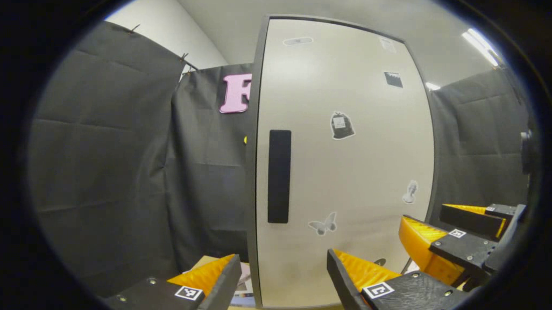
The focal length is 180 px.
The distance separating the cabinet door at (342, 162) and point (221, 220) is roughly 84.9 cm.
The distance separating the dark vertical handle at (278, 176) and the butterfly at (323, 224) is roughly 12.3 cm.
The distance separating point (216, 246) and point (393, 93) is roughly 114.2 cm.
